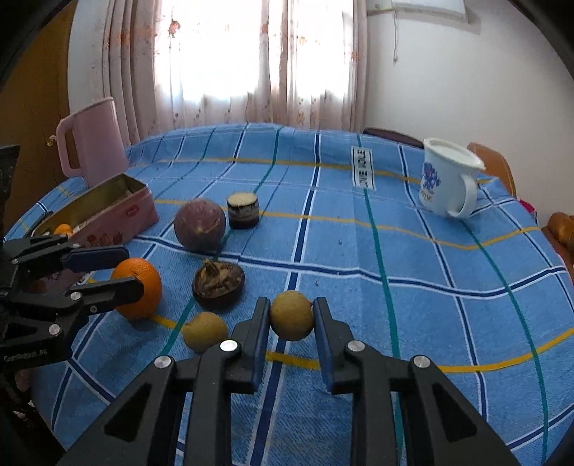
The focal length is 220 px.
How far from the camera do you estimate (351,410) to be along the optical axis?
0.307 feet

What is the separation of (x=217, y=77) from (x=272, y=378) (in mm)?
1425

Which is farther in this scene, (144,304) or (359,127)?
(359,127)

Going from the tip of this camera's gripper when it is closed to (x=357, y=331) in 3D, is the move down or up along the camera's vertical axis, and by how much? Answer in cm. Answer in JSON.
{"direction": "down", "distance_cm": 1.9}

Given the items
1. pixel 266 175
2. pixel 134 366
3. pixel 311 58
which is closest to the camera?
pixel 134 366

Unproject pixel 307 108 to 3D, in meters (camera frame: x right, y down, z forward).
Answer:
(0.147, -1.120, 1.520)

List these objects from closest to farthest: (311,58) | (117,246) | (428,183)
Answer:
(117,246), (428,183), (311,58)

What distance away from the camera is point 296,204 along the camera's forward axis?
26.5 cm

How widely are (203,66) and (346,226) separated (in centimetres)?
129.0

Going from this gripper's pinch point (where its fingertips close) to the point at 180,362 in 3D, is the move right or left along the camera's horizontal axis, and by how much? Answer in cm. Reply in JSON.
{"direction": "left", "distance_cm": 4.4}

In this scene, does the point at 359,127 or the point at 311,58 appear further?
the point at 359,127

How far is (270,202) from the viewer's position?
27.0 cm

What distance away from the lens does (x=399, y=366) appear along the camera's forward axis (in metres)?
0.068

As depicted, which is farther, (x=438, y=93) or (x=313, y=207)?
(x=438, y=93)

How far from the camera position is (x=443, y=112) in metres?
1.475

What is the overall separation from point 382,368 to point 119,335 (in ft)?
0.577

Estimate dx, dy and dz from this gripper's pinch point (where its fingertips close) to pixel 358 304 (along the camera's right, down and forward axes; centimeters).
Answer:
(5.0, 0.6, 2.2)

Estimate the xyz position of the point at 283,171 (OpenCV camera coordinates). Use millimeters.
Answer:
(-9, -122, 344)

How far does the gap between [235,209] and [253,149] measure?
221 mm

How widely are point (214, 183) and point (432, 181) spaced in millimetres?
322

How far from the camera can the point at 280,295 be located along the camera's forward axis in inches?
4.54

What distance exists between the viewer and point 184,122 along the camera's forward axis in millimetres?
965

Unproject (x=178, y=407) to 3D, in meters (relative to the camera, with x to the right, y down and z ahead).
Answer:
(-0.040, 0.058, 0.056)

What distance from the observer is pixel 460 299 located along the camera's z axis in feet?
0.501

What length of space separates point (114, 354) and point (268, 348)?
0.388 ft

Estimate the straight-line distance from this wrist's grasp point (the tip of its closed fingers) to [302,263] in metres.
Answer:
0.063

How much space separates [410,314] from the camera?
143 millimetres
